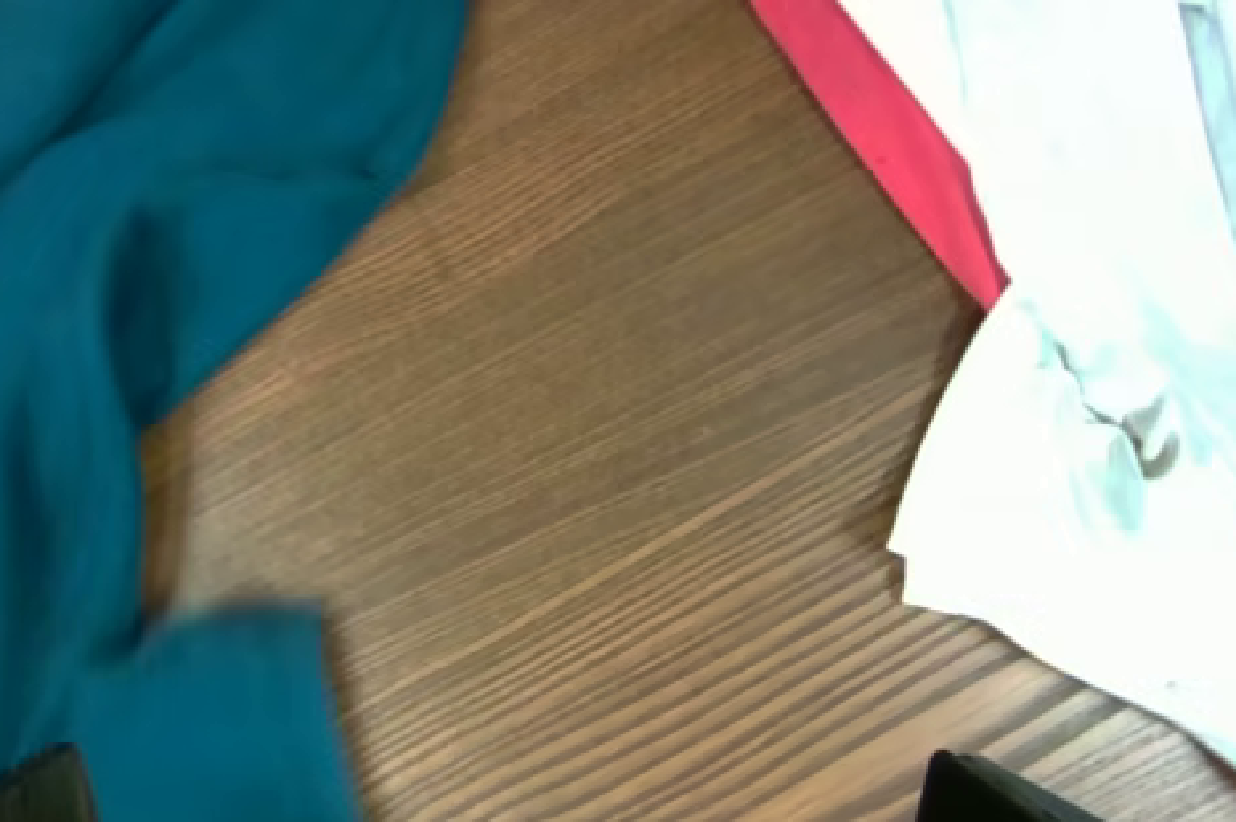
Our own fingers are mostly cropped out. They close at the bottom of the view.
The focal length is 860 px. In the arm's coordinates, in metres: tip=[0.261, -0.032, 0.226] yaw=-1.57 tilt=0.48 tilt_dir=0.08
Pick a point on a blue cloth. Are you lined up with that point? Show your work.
Blue cloth: at (30, 189)
Going straight down, the gripper lands at: (553, 599)
Error right in the picture ≈ -0.216 m
Error up in the picture ≈ 0.165 m
Picture right, in the arm's axes = (cos(yaw), sin(yaw)) = (cos(-1.57), sin(-1.57)) = (0.001, -1.000)
Picture up, in the arm's axes = (-sin(yaw), cos(yaw)) = (1.000, 0.001)
Move = error right × picture right + error up × picture up = -0.216 × (0.001, -1.000) + 0.165 × (1.000, 0.001) = (0.165, 0.216) m
Goal = tip + move = (0.261, -0.032) + (0.165, 0.216) = (0.426, 0.184) m
Distance to move = √(0.165² + 0.216²) = 0.272 m
Lined up (within 0.02 m)? 0.272 ≥ 0.02, so no
